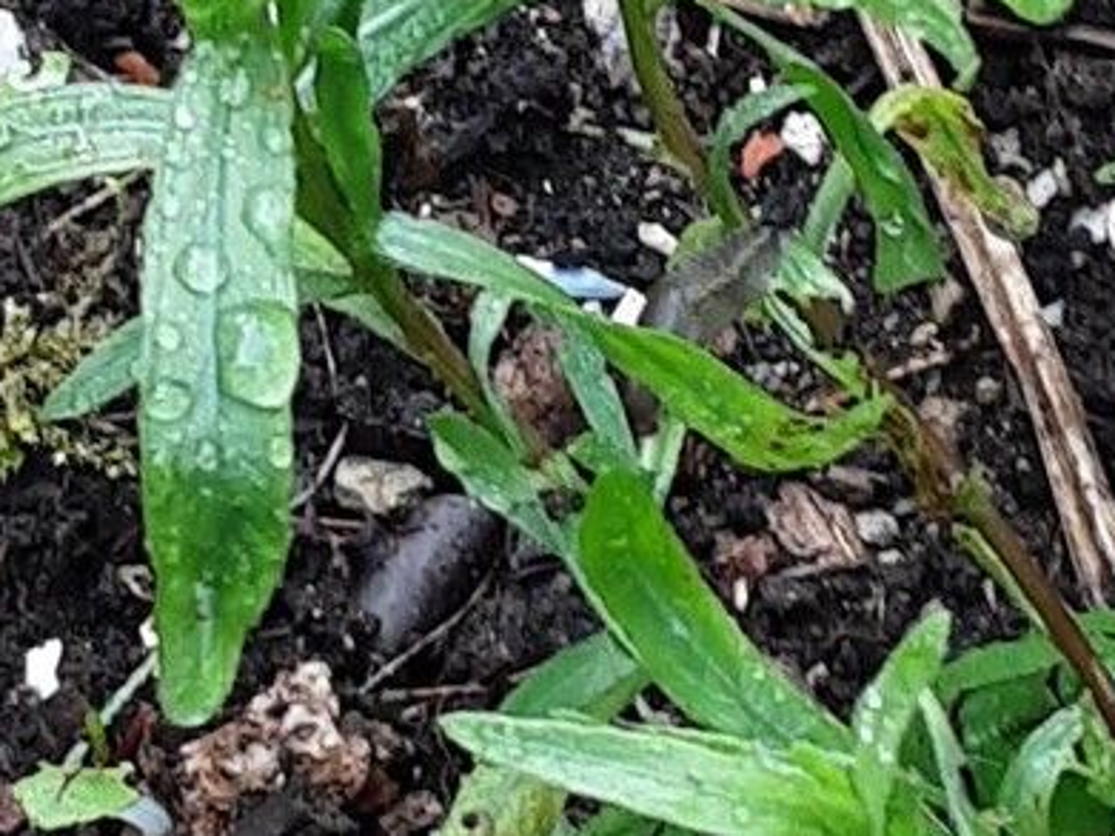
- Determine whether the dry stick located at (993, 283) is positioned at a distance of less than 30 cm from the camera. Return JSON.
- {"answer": false}
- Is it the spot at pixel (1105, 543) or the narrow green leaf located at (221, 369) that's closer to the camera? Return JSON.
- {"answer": "narrow green leaf located at (221, 369)"}
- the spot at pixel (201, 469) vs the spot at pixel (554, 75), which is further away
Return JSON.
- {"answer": "spot at pixel (554, 75)"}
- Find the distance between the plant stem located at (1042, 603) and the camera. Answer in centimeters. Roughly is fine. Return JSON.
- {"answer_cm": 47}
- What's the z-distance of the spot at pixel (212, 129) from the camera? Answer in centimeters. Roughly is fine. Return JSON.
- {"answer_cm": 43}
